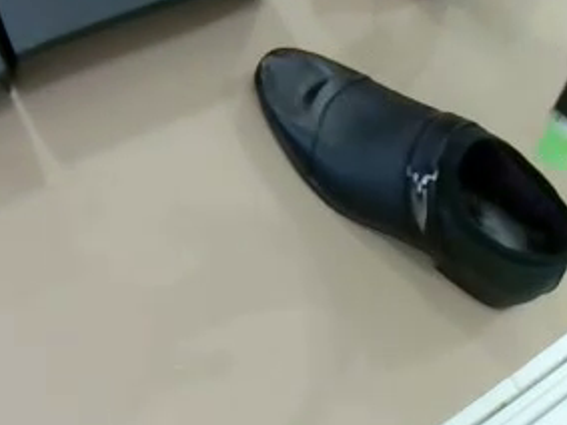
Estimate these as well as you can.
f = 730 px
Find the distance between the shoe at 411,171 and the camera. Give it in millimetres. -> 485 millimetres
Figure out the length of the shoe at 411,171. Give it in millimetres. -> 269 millimetres
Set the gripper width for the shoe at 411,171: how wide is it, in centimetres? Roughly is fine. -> 10 centimetres
